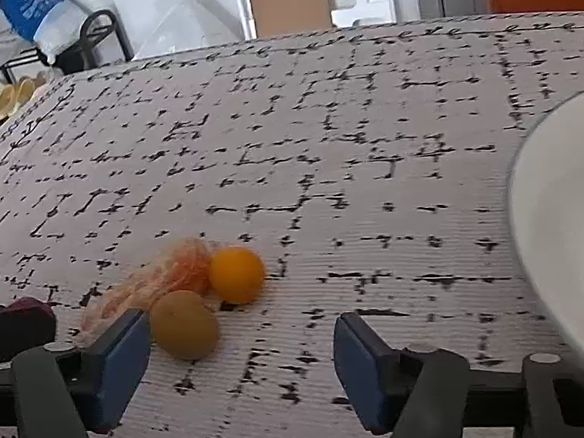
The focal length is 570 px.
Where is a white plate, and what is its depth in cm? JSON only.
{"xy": [567, 156], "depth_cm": 20.9}
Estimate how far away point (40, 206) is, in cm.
34.6
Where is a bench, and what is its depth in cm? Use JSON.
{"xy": [301, 156], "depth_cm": 30.6}
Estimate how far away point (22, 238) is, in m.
0.32
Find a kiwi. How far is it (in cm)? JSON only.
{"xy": [184, 324], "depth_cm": 20.9}
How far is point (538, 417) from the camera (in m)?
0.07
